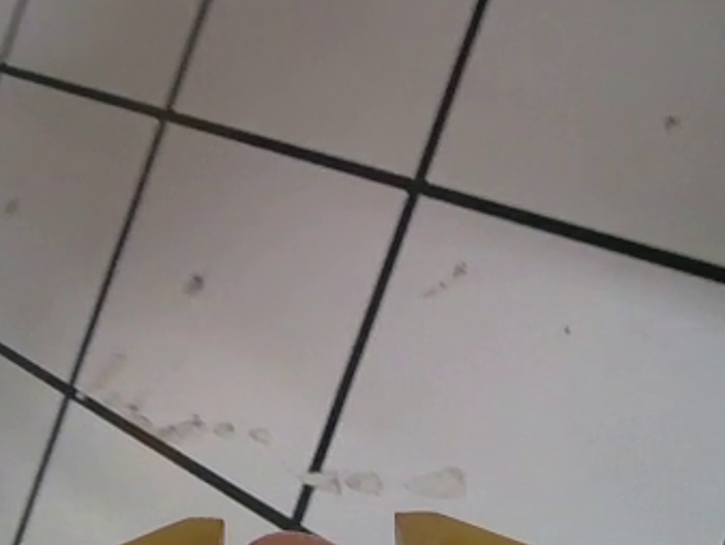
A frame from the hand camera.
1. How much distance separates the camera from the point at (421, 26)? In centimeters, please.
24.1
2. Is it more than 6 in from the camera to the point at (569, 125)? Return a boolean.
true
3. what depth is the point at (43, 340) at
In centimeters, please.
29.4
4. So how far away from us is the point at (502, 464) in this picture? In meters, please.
0.211
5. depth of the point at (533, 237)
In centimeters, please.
21.6
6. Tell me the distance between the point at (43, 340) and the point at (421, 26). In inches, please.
6.7
